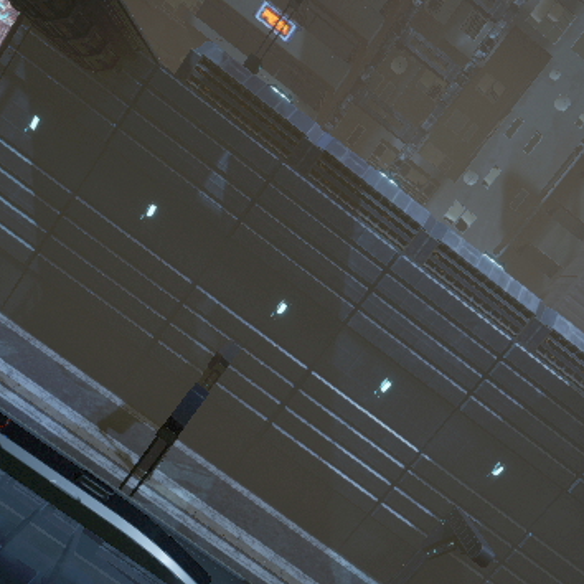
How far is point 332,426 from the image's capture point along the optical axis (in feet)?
72.3

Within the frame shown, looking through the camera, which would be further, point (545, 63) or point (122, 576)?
point (545, 63)

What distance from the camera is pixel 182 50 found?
34174 mm

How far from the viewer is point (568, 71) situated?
1348 inches

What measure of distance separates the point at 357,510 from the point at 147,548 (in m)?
18.6

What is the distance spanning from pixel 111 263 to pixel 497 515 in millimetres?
19657

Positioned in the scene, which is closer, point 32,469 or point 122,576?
point 32,469

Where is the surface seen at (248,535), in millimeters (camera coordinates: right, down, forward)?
(-1644, 9070, 18537)

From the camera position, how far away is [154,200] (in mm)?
22002

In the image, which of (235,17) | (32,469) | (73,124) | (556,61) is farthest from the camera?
(556,61)

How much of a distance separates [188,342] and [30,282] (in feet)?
23.3

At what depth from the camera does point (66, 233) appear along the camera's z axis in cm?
2183

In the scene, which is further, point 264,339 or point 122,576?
point 264,339

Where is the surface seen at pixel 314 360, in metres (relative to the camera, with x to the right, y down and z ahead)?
(0.91, 2.99, 22.19)

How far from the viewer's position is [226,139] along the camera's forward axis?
71.4ft

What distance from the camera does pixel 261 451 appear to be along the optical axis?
22276 mm

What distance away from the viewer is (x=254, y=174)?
21782mm

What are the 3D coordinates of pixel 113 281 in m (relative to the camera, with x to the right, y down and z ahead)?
(-7.46, -0.35, 21.90)

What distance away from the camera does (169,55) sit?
3447 cm

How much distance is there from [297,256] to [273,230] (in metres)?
1.45

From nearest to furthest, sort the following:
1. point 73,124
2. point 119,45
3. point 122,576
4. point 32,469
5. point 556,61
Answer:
point 32,469 < point 122,576 < point 119,45 < point 73,124 < point 556,61

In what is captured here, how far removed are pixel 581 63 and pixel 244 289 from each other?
2629cm

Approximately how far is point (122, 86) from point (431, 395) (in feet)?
57.7
